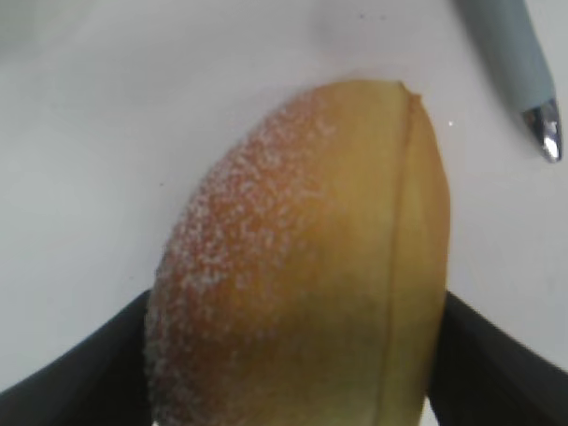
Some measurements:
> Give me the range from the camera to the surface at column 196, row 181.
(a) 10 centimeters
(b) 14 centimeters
b
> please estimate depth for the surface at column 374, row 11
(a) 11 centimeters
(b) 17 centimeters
a
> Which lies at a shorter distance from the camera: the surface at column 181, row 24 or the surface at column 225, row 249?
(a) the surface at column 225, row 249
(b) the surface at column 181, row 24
a
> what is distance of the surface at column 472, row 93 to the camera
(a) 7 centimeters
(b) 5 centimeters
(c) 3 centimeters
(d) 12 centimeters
d
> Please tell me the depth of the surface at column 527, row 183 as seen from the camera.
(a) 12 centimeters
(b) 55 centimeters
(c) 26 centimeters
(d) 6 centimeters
a
